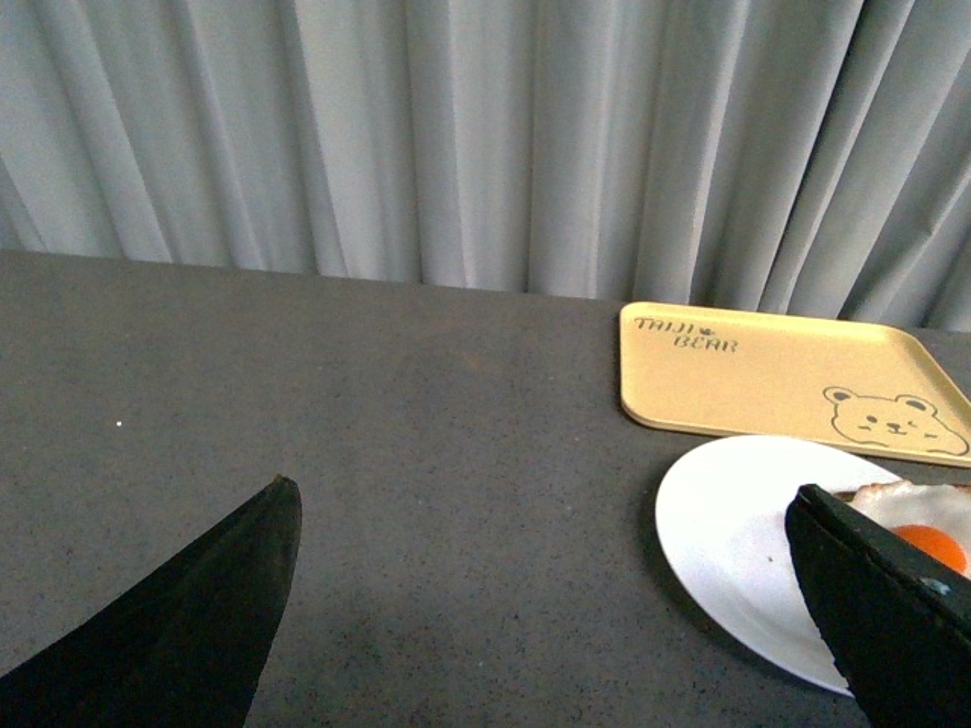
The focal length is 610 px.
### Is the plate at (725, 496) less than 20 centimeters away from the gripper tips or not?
no

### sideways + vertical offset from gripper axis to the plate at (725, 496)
16.2 centimeters to the right, 22.0 centimeters down

